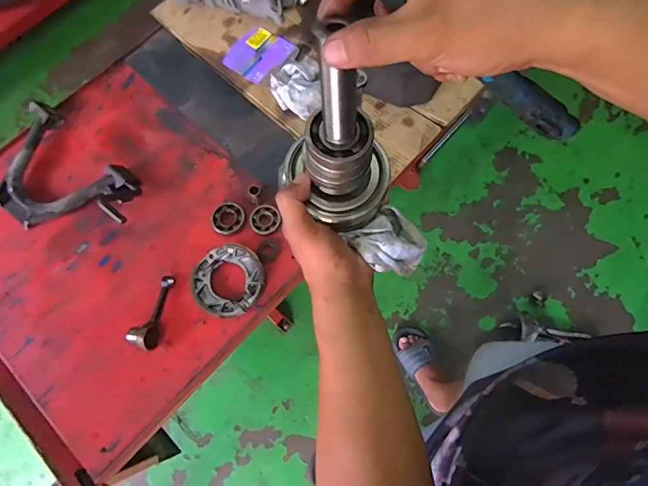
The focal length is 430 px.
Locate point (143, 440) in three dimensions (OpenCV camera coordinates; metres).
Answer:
(-0.284, 0.309, 0.696)

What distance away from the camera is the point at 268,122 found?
0.816 m

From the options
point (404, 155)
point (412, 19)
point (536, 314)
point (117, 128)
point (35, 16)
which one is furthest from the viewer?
point (35, 16)

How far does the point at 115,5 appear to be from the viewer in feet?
5.382

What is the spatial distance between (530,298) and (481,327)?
19.0cm

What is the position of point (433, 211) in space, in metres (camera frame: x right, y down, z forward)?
(0.377, -0.109, 1.443)

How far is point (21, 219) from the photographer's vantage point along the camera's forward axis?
78.4 cm

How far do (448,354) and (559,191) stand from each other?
27.46 inches

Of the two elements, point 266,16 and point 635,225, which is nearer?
point 266,16

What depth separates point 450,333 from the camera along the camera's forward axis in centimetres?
133.5

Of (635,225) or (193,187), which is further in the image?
(635,225)

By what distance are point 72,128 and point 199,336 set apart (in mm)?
485

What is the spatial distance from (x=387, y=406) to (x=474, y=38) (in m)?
0.285

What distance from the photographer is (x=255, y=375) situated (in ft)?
4.475

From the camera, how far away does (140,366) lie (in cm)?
71.3

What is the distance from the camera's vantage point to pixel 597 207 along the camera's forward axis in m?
1.430

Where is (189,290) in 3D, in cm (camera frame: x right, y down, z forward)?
(-23.0, 8.1, 74.5)

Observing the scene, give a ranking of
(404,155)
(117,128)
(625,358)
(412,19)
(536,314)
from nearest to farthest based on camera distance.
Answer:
(412,19) < (625,358) < (404,155) < (117,128) < (536,314)

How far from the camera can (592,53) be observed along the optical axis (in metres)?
0.221

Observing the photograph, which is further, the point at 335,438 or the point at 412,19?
the point at 335,438

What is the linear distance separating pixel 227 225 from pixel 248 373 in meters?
0.746

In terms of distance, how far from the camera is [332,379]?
1.202 ft

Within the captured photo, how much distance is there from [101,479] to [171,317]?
10.20 inches
